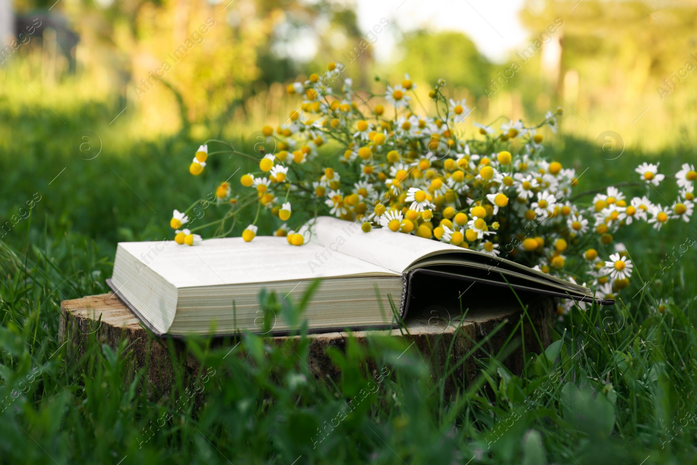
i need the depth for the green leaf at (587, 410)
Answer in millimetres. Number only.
367
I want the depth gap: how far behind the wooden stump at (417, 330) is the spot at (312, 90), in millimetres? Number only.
122
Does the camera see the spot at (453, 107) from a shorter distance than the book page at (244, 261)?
No
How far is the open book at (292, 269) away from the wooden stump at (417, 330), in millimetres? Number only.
74
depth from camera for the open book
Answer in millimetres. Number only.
429
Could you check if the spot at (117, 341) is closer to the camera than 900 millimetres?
Yes
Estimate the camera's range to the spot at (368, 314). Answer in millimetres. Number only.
415
